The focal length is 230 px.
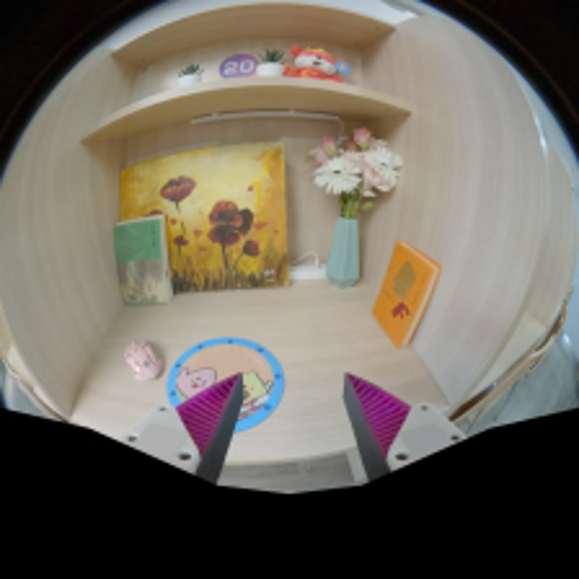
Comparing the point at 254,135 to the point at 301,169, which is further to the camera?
the point at 301,169

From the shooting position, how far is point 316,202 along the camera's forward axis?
2.092 feet

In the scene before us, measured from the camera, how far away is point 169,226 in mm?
540

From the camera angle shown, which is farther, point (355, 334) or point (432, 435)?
point (355, 334)

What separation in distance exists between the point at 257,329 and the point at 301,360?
0.128 m

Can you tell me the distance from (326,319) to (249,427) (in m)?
0.310

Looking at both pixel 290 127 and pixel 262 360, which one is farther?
pixel 290 127

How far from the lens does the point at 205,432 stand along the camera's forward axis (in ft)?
0.263

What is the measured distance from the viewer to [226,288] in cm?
61.7

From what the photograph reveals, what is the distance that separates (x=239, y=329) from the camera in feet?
1.608

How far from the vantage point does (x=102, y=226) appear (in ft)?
1.376

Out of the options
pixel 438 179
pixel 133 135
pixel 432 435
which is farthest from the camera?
pixel 133 135

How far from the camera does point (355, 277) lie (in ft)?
2.023

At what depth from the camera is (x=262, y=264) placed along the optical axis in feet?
1.993

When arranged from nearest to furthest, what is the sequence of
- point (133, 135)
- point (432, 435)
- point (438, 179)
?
point (432, 435) < point (438, 179) < point (133, 135)

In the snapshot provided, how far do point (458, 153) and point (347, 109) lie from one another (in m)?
0.312

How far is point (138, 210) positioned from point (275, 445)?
65.7cm

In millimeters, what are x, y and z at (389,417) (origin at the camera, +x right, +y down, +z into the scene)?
(49, 63, 90)

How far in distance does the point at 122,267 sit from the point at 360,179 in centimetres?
67.1

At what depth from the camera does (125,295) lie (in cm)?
53.9

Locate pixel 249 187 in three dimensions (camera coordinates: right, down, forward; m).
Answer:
(-0.103, -0.259, 0.531)

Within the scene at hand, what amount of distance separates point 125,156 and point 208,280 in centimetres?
50.1

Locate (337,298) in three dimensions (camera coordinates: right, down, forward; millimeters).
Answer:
(128, 26, 602)
